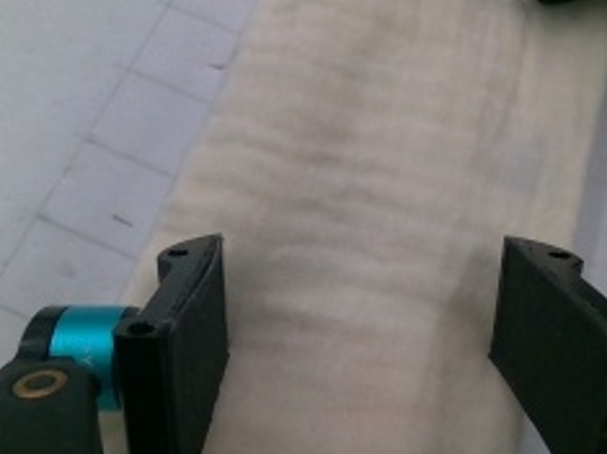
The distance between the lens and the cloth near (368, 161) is 11.1cm.
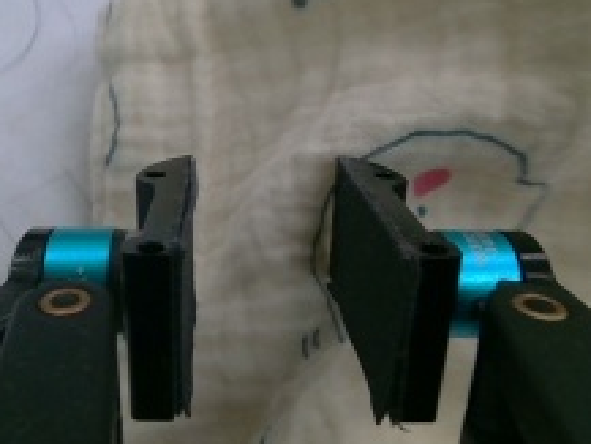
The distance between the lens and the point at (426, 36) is 12.2cm.
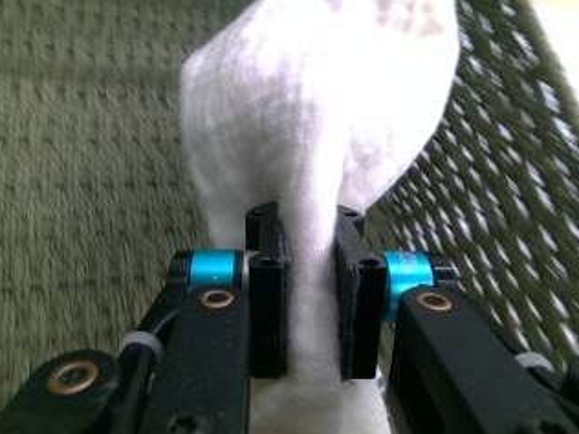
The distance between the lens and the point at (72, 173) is 18.2cm.
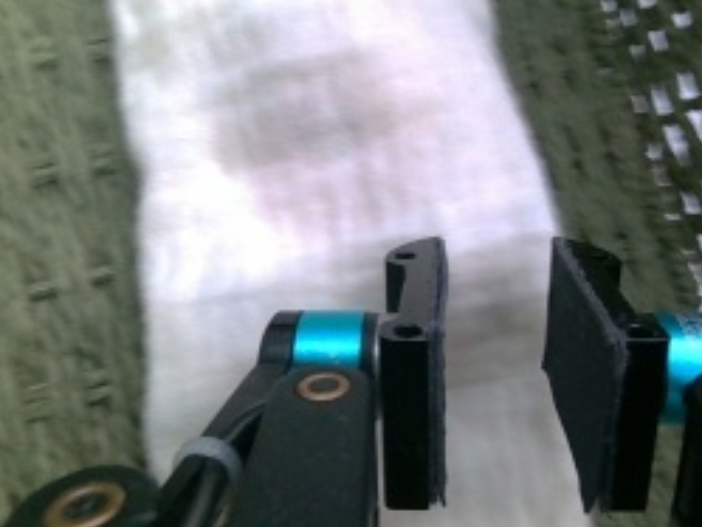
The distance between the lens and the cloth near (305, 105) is 13.9cm.
